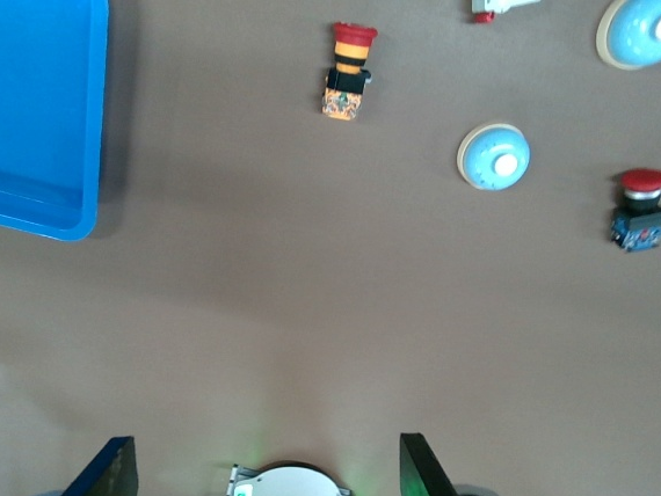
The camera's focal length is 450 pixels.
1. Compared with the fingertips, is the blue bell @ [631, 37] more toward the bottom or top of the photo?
Top.
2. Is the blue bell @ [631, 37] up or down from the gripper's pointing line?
Up.
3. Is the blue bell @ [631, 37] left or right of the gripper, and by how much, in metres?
0.291 metres right.
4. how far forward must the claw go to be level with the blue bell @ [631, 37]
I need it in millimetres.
233 millimetres.
